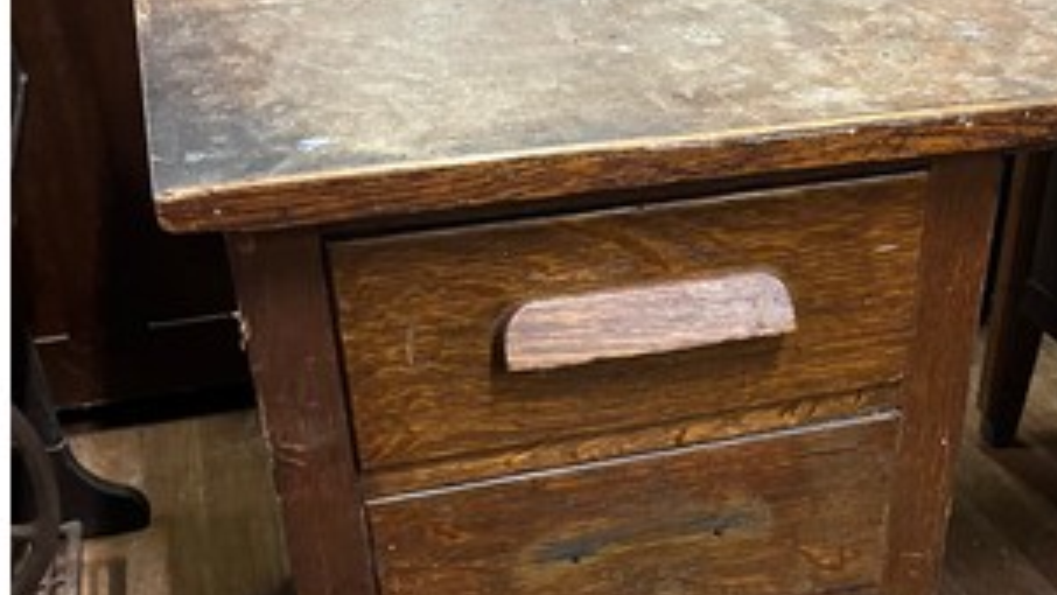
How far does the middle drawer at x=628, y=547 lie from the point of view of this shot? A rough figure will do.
1.5 metres

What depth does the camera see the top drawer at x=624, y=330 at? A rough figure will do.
1.3 metres

